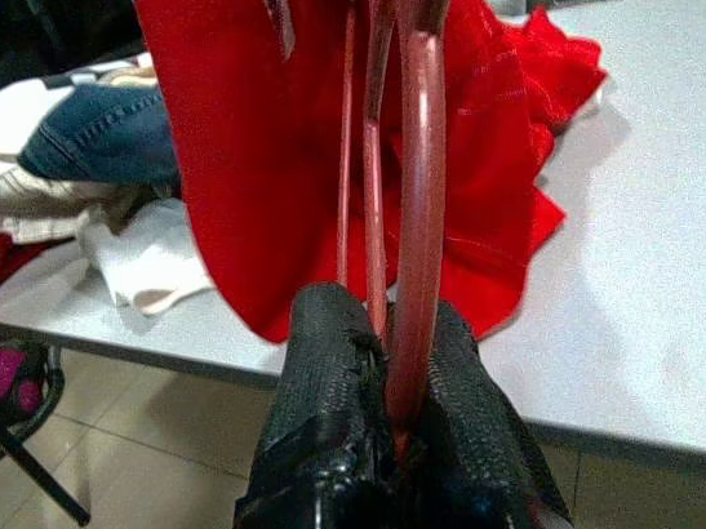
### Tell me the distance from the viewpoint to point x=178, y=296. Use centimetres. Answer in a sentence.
Looking through the camera, point x=178, y=296 is about 34.4 centimetres away.

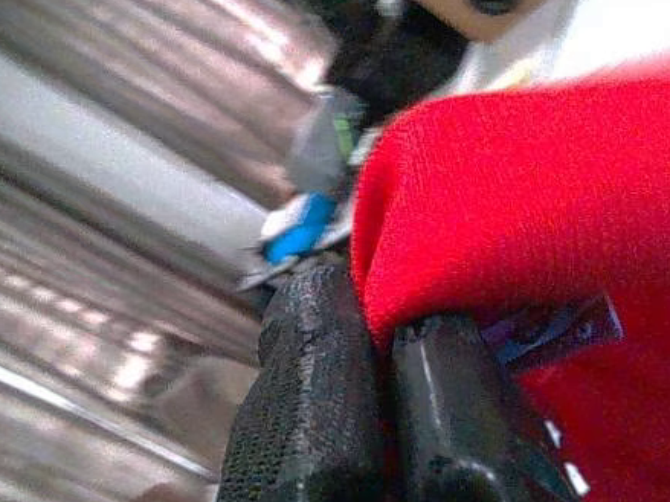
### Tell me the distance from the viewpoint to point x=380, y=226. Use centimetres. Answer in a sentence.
Looking through the camera, point x=380, y=226 is about 8.7 centimetres away.

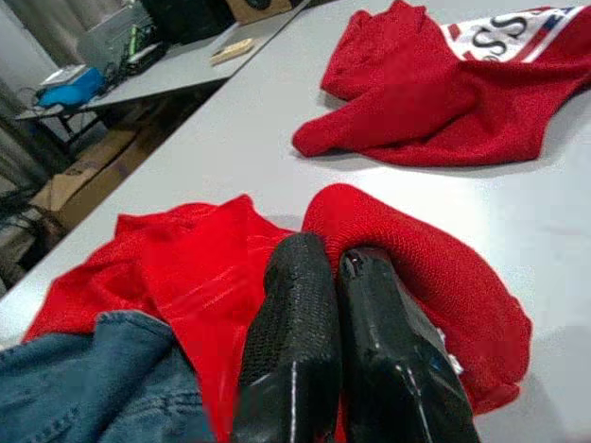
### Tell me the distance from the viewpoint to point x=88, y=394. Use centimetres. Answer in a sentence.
Looking through the camera, point x=88, y=394 is about 22.7 centimetres away.

